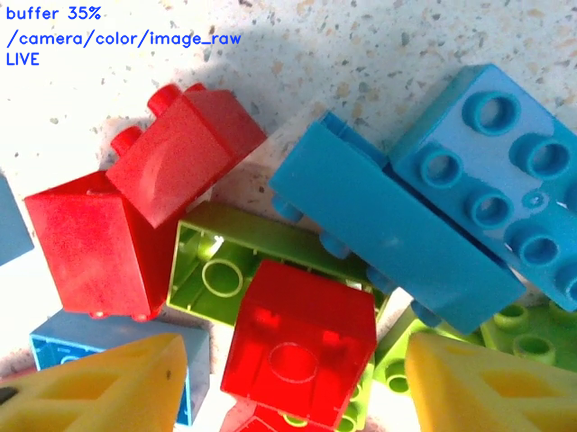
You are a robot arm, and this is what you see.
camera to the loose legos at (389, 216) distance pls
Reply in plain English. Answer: About 8.1 cm from the camera.
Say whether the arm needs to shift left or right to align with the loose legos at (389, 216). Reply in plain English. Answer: Confirmed: right.
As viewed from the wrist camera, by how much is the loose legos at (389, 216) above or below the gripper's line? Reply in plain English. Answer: You need 3.7 cm up.
